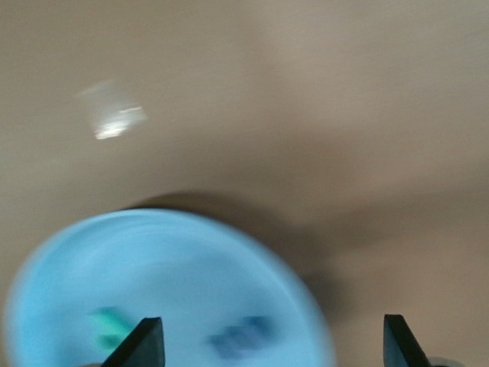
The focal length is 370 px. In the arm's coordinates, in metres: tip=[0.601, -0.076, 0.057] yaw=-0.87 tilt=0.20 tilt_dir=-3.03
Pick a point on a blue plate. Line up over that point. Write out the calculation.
Blue plate: pixel (250, 345)
Going straight down, the gripper lands at: (289, 273)
Gap right in the picture ≈ -0.029 m
Gap up in the picture ≈ -0.059 m
Picture right, in the arm's axes = (cos(yaw), sin(yaw)) = (cos(-0.87), sin(-0.87)) = (0.645, -0.764)
Picture up, in the arm's axes = (-sin(yaw), cos(yaw)) = (0.764, 0.645)
Move = gap right × picture right + gap up × picture up = -0.029 × (0.645, -0.764) + (-0.059) × (0.764, 0.645) = (-0.064, -0.016) m
Target = tip + move = (0.601, -0.076) + (-0.064, -0.016) = (0.537, -0.092) m
Distance to move = √((-0.064)² + (-0.016)²) = 0.066 m
Lined up before the move (within 0.02 m)? 0.066 ≥ 0.02, so no
